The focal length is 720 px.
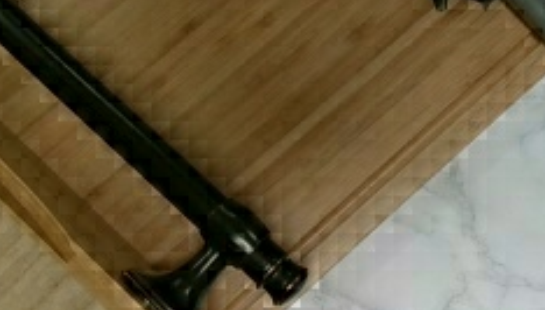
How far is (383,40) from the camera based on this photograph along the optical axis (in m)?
0.447

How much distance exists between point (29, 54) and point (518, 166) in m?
0.296

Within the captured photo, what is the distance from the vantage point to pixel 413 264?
17.43 inches

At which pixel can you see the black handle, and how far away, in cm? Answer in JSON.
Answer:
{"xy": [85, 110], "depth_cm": 39.3}

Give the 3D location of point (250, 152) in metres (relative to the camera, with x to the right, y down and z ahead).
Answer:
(-0.014, -0.001, 0.447)

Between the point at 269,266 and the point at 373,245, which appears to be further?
the point at 373,245

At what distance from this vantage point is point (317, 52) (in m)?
0.451

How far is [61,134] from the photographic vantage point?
0.462 metres

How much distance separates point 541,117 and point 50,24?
1.047ft

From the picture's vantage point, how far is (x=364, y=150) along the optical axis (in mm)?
439

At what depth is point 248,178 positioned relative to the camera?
1.460ft

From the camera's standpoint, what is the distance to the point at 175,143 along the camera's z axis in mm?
453

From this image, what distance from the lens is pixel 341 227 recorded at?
1.427 feet

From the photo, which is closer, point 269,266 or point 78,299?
point 269,266

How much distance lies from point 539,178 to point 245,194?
0.183 metres

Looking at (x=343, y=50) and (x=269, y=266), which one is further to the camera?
(x=343, y=50)

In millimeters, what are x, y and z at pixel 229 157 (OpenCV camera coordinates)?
(-27, 1, 448)

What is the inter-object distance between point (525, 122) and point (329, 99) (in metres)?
0.125
